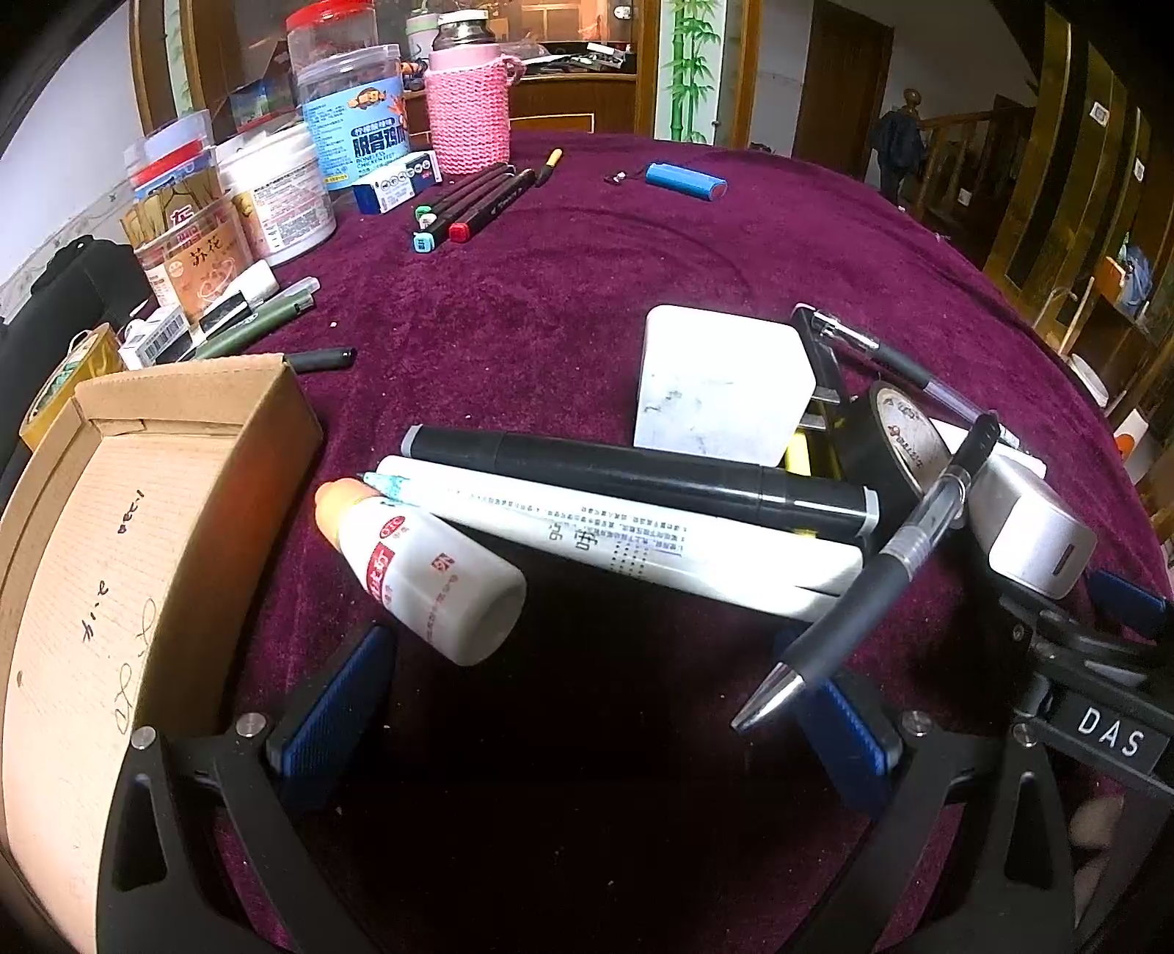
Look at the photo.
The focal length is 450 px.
Depth comparison of the white glue bottle at (x=432, y=569) and the white block at (x=723, y=386): the farther is the white block.
Of the white tube at (x=624, y=540) and the black click pen at (x=874, y=588), the one sitting further away is the white tube.
When the black marker at (x=639, y=470) and the blue battery pack at (x=687, y=180) are compared by camera distance, the farther is the blue battery pack.
